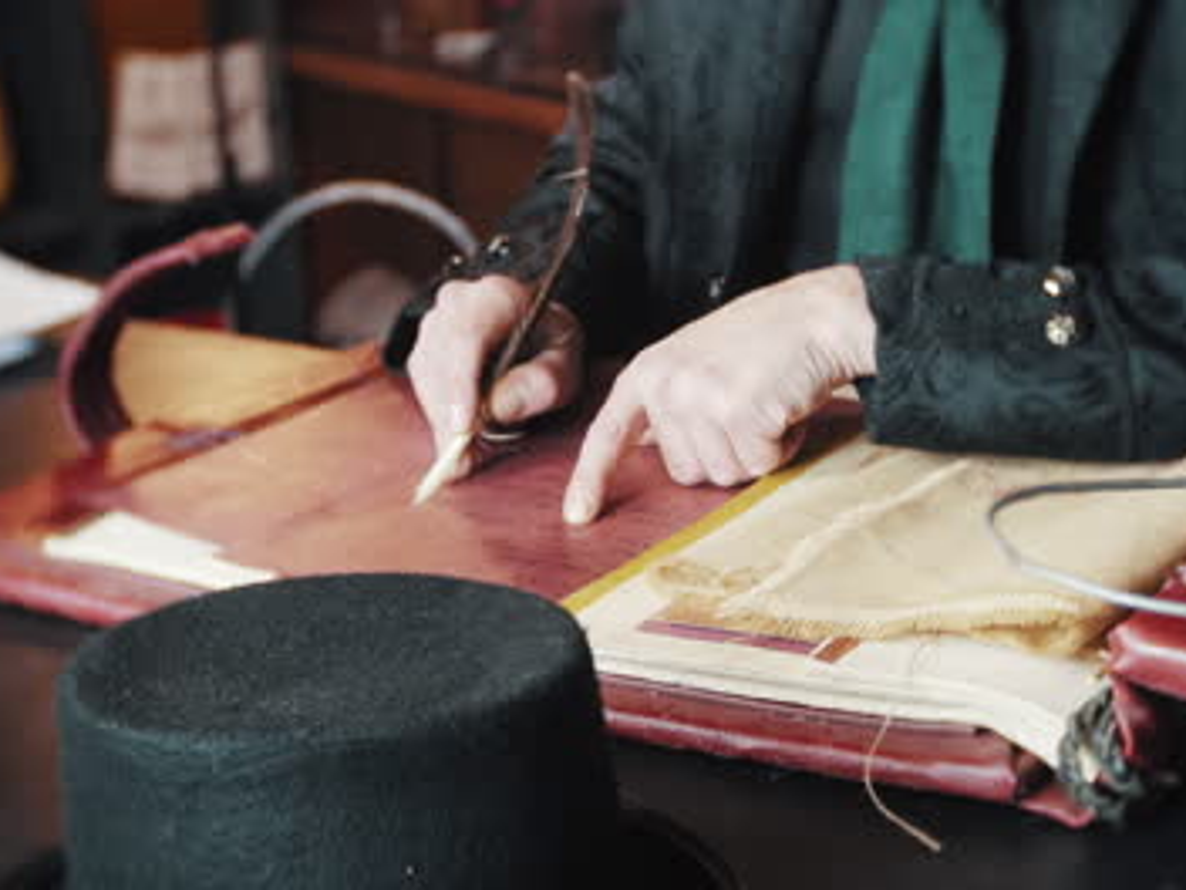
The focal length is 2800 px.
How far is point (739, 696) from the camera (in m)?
1.164
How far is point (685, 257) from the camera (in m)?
1.441
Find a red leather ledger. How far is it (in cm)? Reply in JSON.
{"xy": [510, 530], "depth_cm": 123.5}
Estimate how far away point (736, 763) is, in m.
1.172
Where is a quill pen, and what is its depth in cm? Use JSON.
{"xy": [534, 301], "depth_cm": 129.0}
